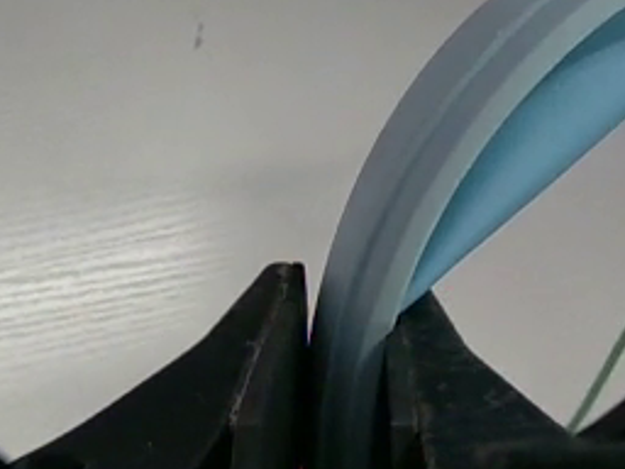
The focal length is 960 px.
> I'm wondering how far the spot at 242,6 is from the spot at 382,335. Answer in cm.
49.5 cm
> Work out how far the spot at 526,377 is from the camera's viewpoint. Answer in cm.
61.2 cm
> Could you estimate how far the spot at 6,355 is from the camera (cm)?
45.0 cm
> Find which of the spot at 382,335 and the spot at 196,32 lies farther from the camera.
The spot at 196,32
